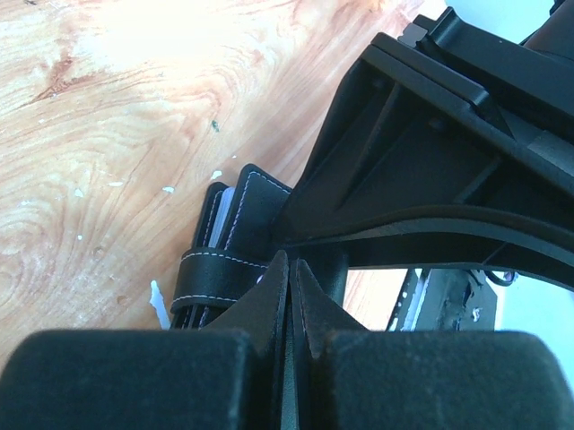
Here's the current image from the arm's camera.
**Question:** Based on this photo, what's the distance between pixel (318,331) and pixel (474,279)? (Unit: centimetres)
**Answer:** 28.7 centimetres

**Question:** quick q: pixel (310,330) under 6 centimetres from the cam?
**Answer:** No

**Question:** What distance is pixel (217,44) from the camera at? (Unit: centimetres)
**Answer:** 20.5 centimetres

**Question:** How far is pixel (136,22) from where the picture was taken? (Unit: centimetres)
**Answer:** 17.5 centimetres

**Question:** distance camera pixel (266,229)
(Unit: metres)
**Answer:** 0.163 metres

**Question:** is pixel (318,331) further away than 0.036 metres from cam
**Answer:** Yes

